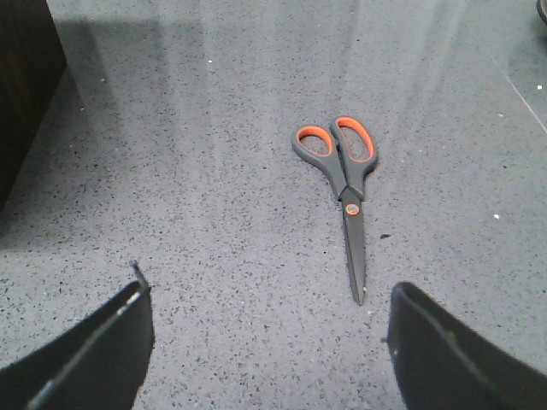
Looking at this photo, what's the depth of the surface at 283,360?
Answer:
26.8 centimeters from the camera.
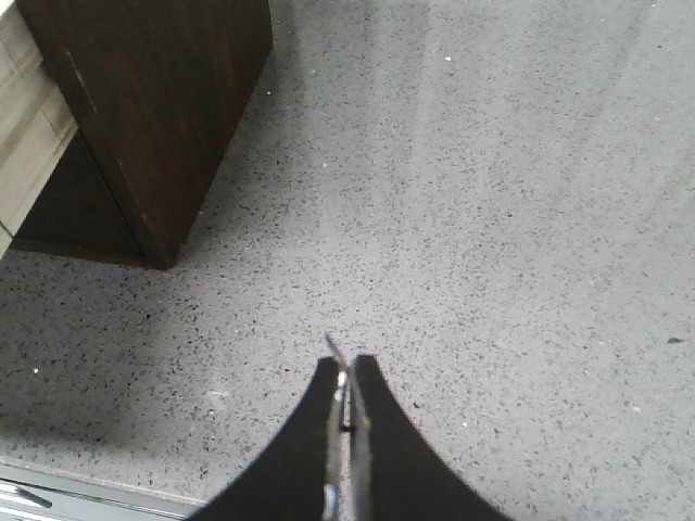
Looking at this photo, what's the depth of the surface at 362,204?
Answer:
37.1 centimeters from the camera.
